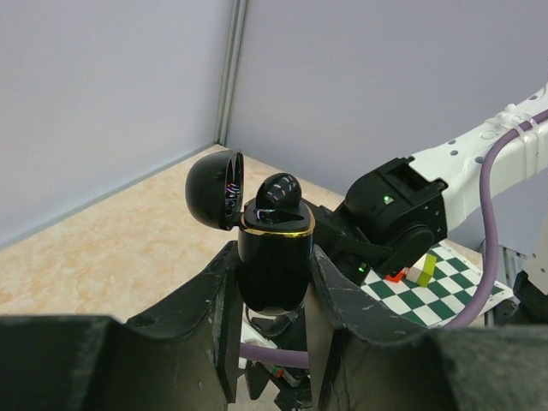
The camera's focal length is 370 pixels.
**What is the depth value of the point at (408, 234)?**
~0.305 m

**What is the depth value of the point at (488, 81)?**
~0.736 m

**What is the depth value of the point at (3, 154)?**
~0.530 m

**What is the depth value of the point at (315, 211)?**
~0.320 m

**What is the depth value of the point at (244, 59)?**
~0.943 m

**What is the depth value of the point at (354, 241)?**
~0.313 m

